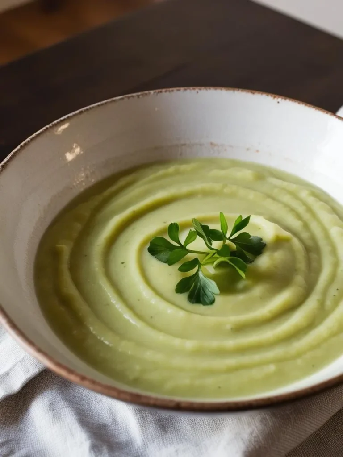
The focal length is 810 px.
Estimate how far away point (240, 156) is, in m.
0.531
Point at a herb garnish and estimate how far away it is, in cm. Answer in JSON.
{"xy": [211, 256], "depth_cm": 43.1}
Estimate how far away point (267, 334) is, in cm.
40.3
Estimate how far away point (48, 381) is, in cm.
41.1
